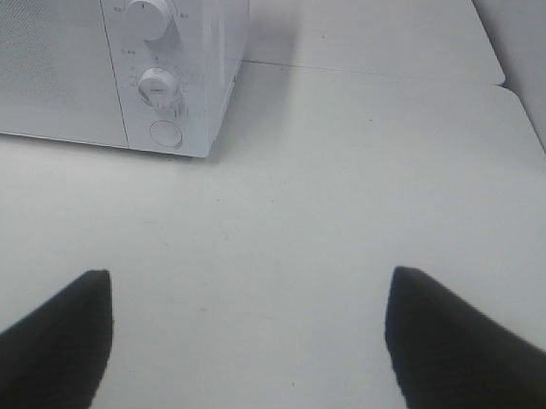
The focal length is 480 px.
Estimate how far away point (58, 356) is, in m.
0.088
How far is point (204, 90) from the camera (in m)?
0.477
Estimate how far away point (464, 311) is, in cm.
9.5
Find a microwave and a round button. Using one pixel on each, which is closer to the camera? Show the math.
Microwave: at (117, 57), depth ~ 46.5 cm
Round button: at (166, 133), depth ~ 52.2 cm
Compare the depths: 46.5 < 52.2
Closer: microwave
